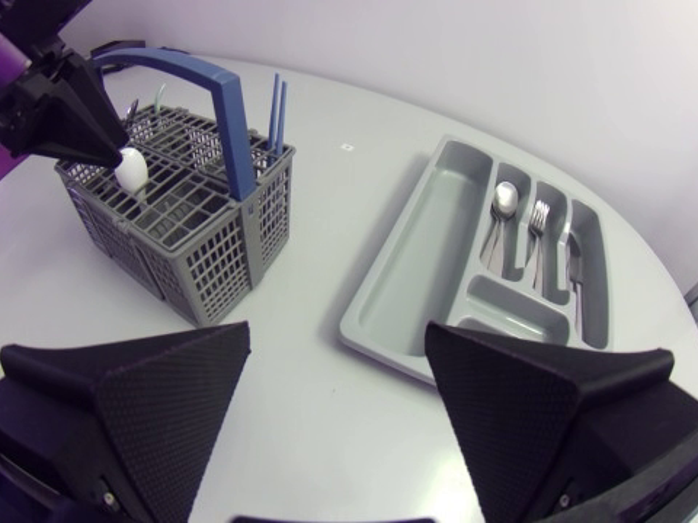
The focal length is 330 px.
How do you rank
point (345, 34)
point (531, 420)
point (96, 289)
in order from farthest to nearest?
point (345, 34) > point (96, 289) > point (531, 420)

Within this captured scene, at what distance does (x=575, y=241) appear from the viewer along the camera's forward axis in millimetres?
433

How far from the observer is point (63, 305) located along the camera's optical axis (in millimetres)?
260

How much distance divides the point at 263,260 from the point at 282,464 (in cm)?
18.6

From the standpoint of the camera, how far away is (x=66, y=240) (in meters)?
0.312

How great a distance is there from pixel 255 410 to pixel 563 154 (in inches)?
28.68

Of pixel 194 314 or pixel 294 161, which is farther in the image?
pixel 294 161

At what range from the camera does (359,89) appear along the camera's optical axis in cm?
67.6

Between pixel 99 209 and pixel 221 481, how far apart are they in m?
0.233

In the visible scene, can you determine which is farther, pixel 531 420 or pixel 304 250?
pixel 304 250

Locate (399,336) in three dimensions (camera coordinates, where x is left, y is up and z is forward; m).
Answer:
(-0.047, -0.071, 0.306)

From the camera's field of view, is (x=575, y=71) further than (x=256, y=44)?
No

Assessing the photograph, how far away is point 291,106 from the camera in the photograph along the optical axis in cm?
57.6

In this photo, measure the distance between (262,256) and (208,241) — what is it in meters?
0.085

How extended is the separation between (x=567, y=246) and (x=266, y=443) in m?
0.466

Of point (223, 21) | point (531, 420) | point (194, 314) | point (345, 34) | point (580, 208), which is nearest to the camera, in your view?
point (531, 420)

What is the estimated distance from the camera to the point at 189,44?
2.511ft

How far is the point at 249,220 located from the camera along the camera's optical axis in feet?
0.795

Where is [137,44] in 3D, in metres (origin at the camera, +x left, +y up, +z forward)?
(0.694, 0.705, 0.742)

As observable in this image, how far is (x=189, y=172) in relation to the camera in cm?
23.7

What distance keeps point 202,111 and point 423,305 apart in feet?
1.732

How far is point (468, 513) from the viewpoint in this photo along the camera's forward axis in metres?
0.203

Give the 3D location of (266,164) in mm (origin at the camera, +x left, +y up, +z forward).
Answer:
(68, 80, 262)
